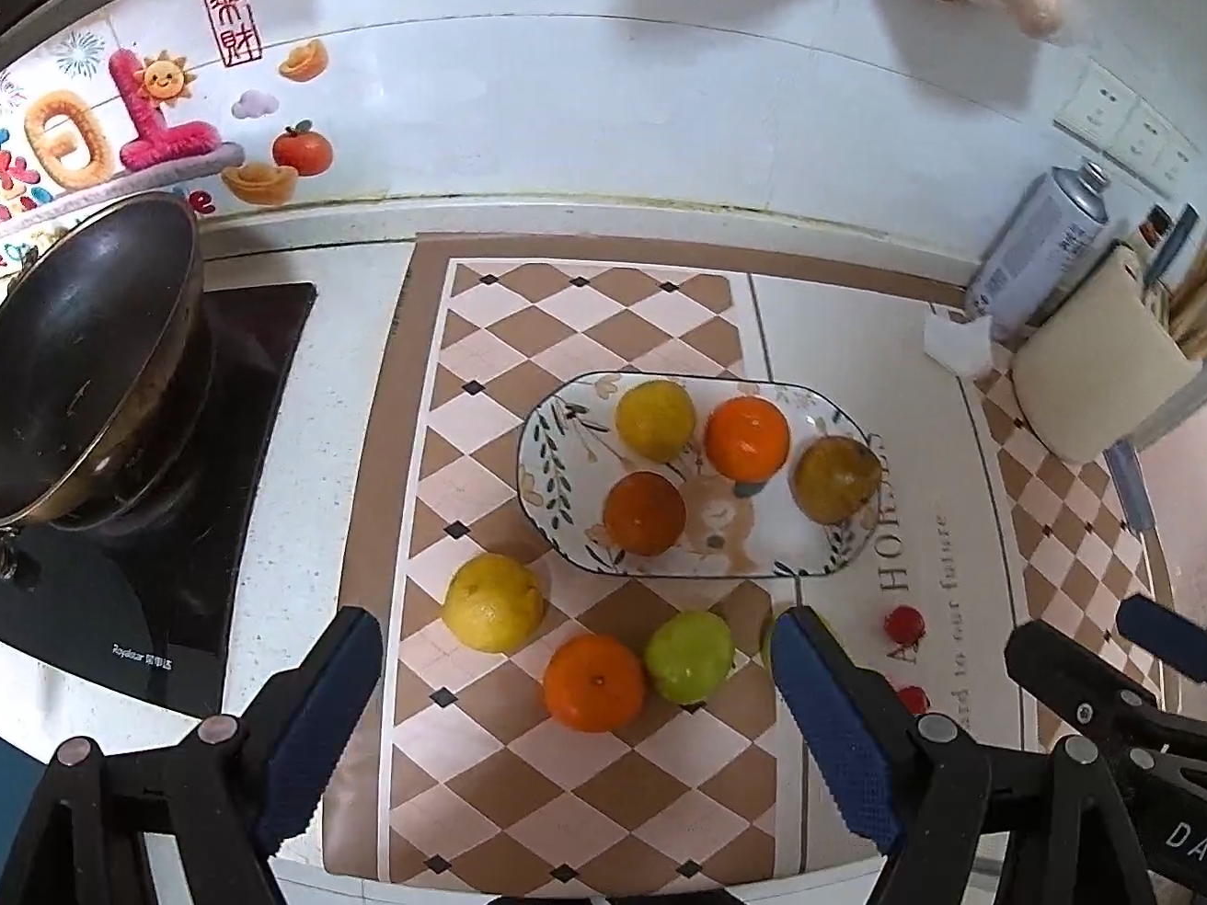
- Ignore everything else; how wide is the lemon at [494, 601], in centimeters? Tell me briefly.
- The breadth of the lemon at [494, 601] is about 5.9 centimeters.
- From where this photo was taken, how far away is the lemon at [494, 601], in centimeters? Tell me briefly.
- From the viewpoint of this photo, the lemon at [494, 601] is 32.1 centimeters away.
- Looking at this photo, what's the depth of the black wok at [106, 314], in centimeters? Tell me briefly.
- From the viewpoint of this photo, the black wok at [106, 314] is 38.1 centimeters away.
